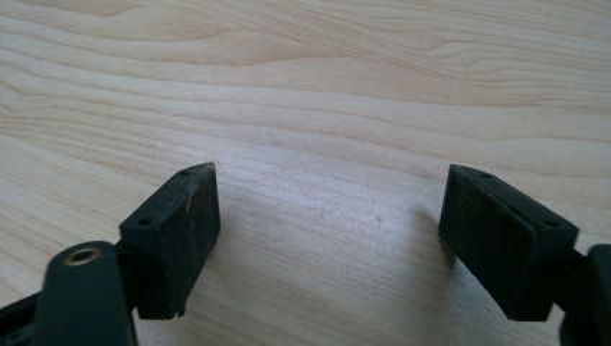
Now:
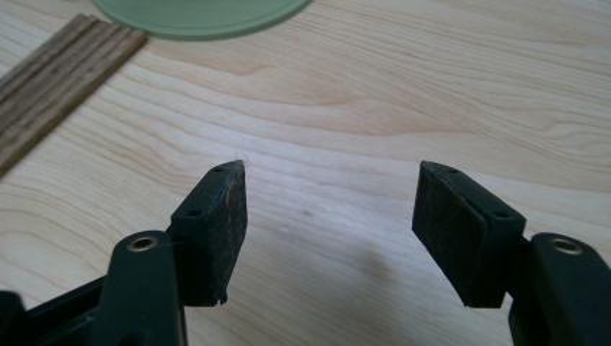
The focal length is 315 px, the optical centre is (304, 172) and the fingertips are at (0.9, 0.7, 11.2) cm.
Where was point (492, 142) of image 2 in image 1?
[370, 64]
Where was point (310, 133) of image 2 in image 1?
[169, 67]
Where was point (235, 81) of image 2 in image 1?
[97, 22]
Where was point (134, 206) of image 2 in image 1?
out of view
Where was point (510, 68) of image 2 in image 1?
out of view
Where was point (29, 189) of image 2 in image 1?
out of view
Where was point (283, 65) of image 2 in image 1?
[153, 4]
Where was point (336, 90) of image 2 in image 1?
[207, 24]
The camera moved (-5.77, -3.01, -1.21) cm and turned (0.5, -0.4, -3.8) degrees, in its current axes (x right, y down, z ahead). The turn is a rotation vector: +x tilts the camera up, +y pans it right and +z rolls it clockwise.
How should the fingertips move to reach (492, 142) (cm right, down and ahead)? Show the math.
Same point in image 1: (370, 64)
Lens distortion: small
With the camera's turn undone = (370, 64) rotated by (-0.5, 0.4, 3.8) degrees = (379, 72)
Shift in x = 379 - 492 = -113 px
Pixels from centre = 379 - 304 = 75 px
Depth = (focal length * move right - pixels from centre * move ahead) / shift = (315 * (-5.77) - 75 * (-1.21)) / (-113) = (-1817.55 - (-90.75)) / (-113) = -1726.8 / (-113) = 15.3 cm
Right of the camera = (x - centre x) * depth / focal length = (492 - 304) * 15.3 / 315 = 9.1 cm
Down from the camera = (y - centre y) * depth / focal length = (142 - 172) * 15.3 / 315 = -1.5 cm
Offset = (right, down, depth) - fingertips = (9.1, -1.5, 15.3) - (0.9, 0.7, 11.2) = (8.2, -2.2, 4.1) cm
Would closing now pinch that exact spot? no
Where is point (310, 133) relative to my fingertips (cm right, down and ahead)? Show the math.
Same point in image 1: (169, 67)
Lens distortion: small
With the camera's turn undone = (169, 67) rotated by (-0.5, 0.4, 3.8) degrees = (179, 62)
Shift in x = 179 - 310 = -131 px
Pixels from centre = 179 - 304 = -125 px
Depth = (focal length * move right - pixels from centre * move ahead) / shift = (315 * (-5.77) - (-125) * (-1.21)) / (-131) = (-1817.55 - 151.25) / (-131) = -1968.8 / (-131) = 15.0 cm
Right of the camera = (x - centre x) * depth / focal length = (310 - 304) * 15.0 / 315 = 0.3 cm
Down from the camera = (y - centre y) * depth / focal length = (133 - 172) * 15.0 / 315 = -1.9 cm
Offset = (right, down, depth) - fingertips = (0.3, -1.9, 15.0) - (0.9, 0.7, 11.2) = (-0.6, -2.6, 3.8) cm
Would closing now pinch that exact spot? no
